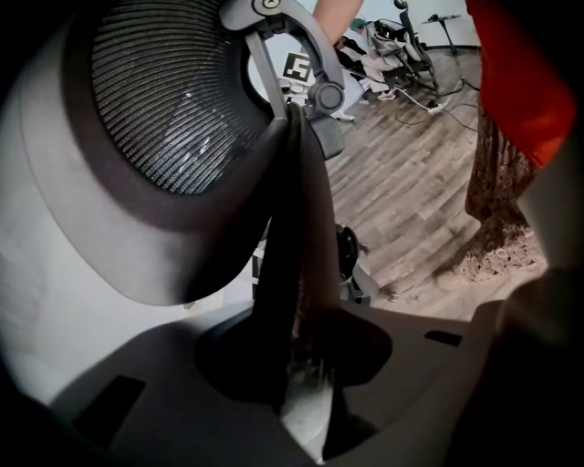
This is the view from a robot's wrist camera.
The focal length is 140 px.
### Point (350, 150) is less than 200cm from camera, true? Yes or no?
yes

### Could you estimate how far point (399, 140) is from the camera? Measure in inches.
It's roughly 39.9in from the lens.

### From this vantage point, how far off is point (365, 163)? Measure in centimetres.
Around 124.6cm.

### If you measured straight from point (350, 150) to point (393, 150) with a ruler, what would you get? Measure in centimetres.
It's about 55.6cm.

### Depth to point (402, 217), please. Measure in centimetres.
Looks like 82.3cm.

